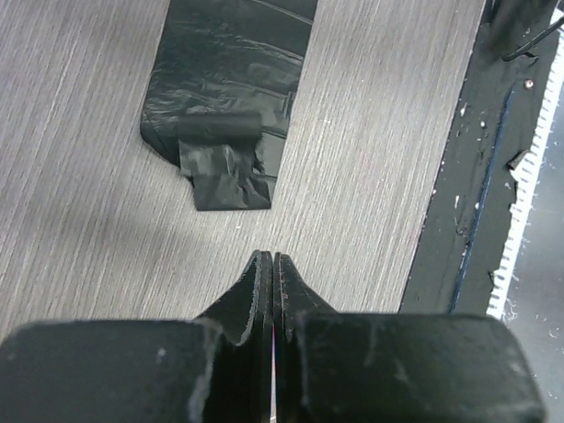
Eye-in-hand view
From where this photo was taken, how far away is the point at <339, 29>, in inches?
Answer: about 12.9 in
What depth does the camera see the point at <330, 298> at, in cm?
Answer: about 32.4 cm
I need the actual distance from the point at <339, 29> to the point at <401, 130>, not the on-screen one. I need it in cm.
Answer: about 10.8 cm
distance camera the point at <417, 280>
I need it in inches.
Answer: about 13.9 in
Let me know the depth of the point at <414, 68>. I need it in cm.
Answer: about 35.3 cm
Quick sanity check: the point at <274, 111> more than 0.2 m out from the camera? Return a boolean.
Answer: true
